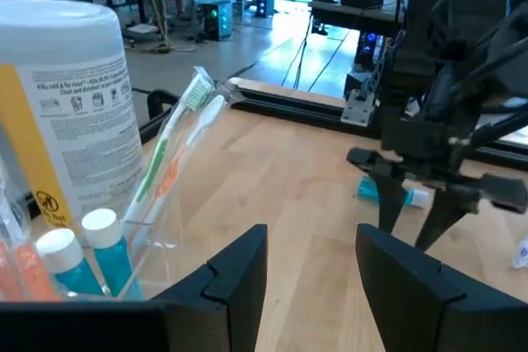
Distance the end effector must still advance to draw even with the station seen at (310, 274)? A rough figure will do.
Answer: Still 7 inches.
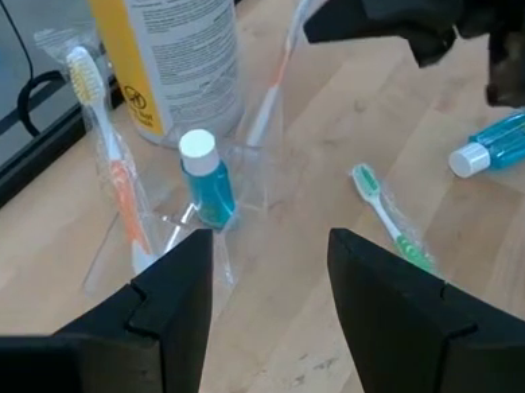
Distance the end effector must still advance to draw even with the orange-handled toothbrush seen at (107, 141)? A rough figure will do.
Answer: Still 6 inches.
